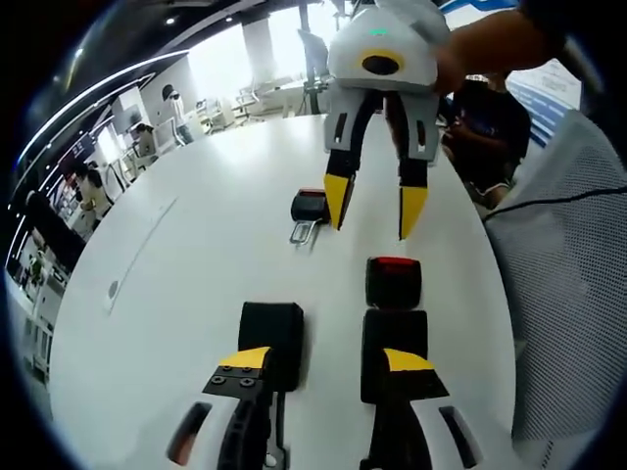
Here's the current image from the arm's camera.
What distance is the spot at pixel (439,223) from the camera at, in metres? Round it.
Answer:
0.24
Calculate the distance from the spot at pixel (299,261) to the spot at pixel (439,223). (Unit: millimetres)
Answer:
181
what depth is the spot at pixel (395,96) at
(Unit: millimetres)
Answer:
141
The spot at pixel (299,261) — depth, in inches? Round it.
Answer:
9
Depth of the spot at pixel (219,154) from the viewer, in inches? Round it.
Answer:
18
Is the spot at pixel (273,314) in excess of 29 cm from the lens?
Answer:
No.
